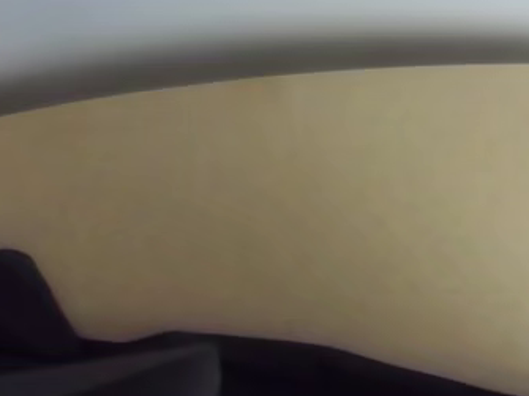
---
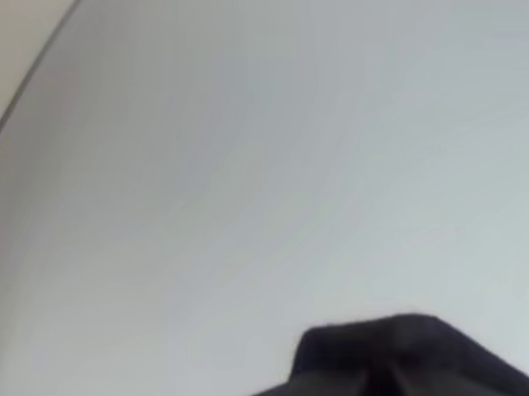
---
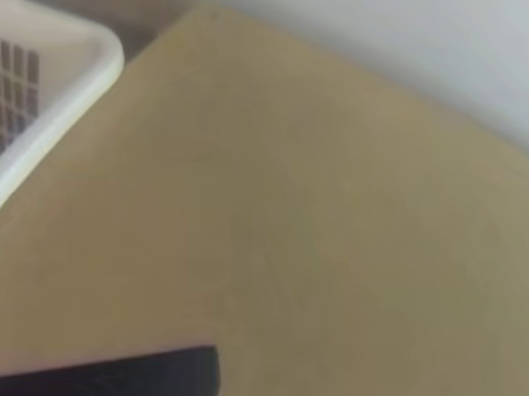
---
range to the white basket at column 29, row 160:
34.9 cm
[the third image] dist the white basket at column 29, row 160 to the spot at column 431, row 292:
30.3 cm
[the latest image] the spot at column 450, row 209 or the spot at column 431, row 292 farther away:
the spot at column 450, row 209
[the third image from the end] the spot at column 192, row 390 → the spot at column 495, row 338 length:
33.2 cm
